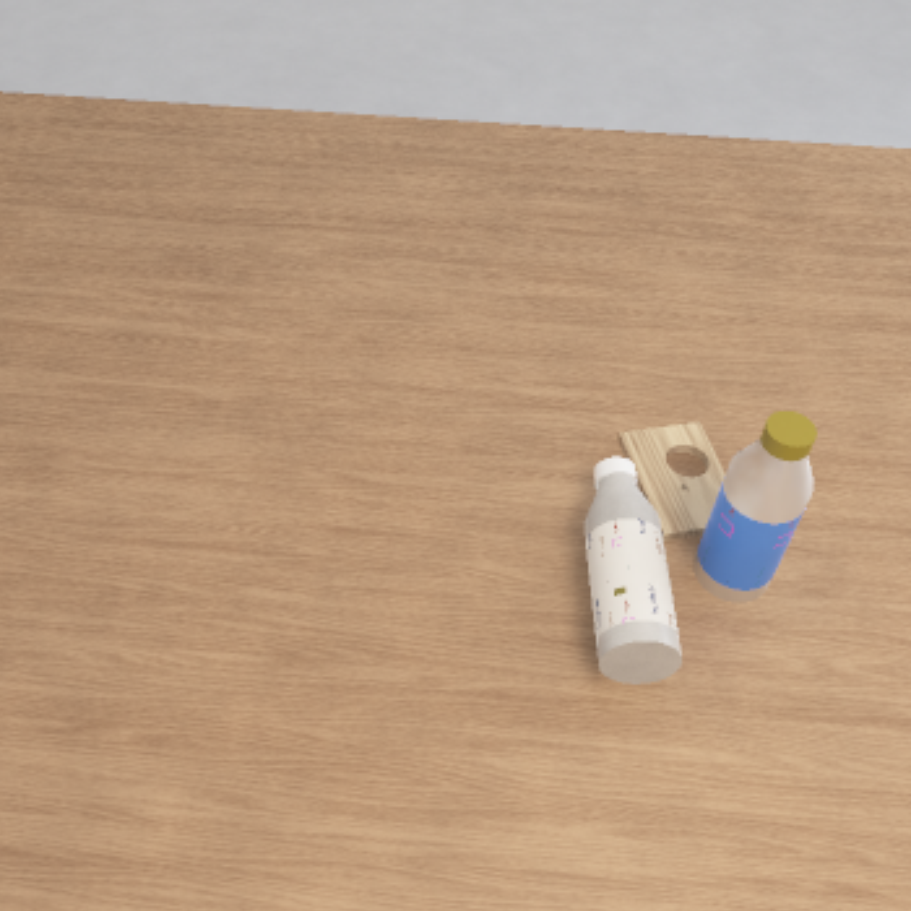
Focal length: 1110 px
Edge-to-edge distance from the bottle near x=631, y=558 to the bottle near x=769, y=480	2.7cm
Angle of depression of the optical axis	48 deg
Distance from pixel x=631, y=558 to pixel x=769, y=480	10.1cm
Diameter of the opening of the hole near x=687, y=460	3.3cm
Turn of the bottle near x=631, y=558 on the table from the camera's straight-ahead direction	4 deg
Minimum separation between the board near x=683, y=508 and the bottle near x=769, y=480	0.6cm
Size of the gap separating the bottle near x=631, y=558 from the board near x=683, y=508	1.3cm
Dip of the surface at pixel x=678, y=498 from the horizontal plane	1 deg
